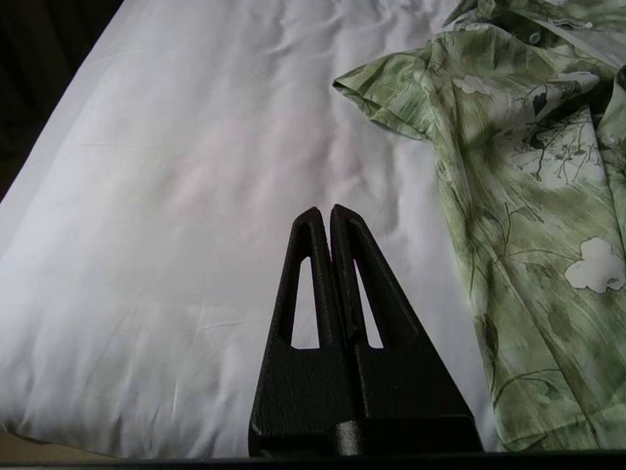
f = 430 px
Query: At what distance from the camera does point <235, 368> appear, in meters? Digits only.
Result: 0.255
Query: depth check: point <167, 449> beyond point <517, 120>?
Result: no
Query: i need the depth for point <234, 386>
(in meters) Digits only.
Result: 0.249
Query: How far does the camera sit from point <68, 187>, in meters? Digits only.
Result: 0.313
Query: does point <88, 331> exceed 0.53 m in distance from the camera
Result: no
